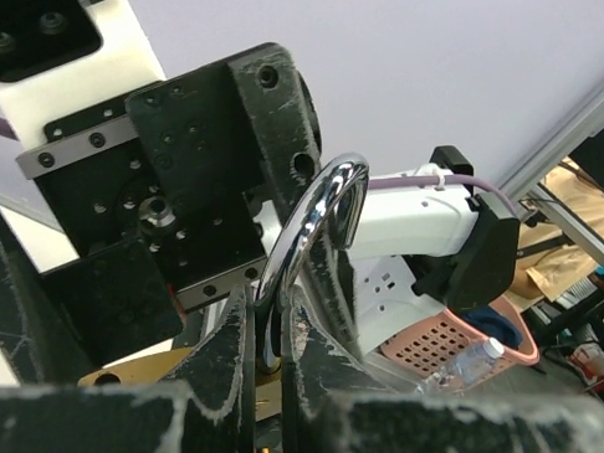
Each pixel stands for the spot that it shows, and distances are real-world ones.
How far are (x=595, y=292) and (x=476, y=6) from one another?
3.413 metres

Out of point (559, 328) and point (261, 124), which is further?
point (559, 328)

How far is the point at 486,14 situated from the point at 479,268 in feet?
1.327

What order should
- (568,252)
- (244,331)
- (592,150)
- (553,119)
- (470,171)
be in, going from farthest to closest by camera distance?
1. (568,252)
2. (592,150)
3. (553,119)
4. (470,171)
5. (244,331)

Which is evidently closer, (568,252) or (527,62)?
(527,62)

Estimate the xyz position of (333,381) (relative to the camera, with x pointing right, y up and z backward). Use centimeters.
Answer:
(0.5, -2.4, -7.6)

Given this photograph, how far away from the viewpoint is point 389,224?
35.7 cm

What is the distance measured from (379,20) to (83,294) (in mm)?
569

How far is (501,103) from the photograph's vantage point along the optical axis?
28.36 inches

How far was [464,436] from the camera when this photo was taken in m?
0.033

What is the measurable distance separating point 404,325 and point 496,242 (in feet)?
0.422

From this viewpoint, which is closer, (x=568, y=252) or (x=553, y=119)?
(x=553, y=119)

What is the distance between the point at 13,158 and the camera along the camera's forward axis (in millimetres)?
692

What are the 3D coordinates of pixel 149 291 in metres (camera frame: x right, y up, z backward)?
(-0.062, -0.026, -0.195)

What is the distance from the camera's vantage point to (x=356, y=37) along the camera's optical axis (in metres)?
0.645

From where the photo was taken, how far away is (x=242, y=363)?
3.52 inches

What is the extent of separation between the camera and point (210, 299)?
215mm

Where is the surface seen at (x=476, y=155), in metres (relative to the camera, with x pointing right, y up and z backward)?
(0.271, 0.110, -0.767)

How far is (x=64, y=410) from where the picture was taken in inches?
1.29

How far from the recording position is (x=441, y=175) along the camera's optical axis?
1.273ft

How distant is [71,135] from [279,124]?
7.7cm

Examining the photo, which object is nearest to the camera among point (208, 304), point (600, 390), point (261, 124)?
point (261, 124)

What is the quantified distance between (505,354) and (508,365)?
4.7 cm
